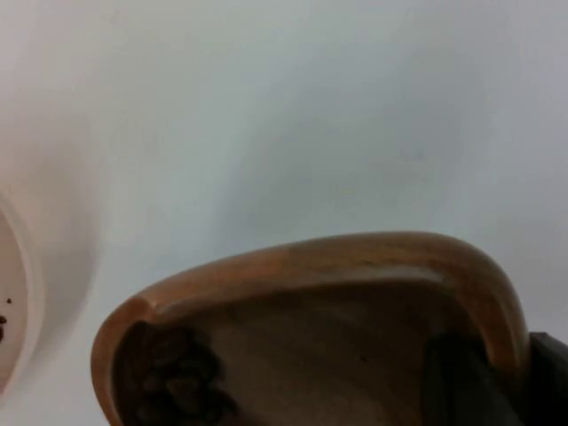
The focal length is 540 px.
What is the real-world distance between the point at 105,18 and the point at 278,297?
264 mm

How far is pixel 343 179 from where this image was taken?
292 mm

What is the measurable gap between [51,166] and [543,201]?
10.48 inches

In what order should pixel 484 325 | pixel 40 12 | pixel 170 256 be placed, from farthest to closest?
pixel 40 12
pixel 170 256
pixel 484 325

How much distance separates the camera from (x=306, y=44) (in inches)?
12.10

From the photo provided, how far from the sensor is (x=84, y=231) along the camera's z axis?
29.7cm

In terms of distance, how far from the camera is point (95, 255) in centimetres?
29.4

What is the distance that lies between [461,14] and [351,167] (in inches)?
4.22

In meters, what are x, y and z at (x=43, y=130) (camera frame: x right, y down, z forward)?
(-0.136, -0.055, 0.309)

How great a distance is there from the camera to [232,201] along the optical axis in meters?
0.294

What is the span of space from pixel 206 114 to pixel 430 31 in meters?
0.133

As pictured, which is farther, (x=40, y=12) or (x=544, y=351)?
(x=40, y=12)

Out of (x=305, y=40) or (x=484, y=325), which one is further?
(x=305, y=40)

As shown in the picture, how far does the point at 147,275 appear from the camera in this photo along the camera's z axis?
0.951ft

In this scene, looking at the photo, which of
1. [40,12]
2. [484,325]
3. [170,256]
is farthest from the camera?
[40,12]

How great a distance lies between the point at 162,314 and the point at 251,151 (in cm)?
19.1

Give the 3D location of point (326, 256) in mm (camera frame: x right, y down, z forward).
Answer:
(9, 6, 111)

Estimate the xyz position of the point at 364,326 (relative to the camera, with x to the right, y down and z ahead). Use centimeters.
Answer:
(1.8, 2.2, 11.9)

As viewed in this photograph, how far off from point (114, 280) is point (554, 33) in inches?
10.80

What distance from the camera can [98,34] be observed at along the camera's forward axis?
12.49 inches

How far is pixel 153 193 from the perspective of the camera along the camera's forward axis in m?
0.298

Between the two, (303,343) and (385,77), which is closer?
(303,343)

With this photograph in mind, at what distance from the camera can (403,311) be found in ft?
0.379
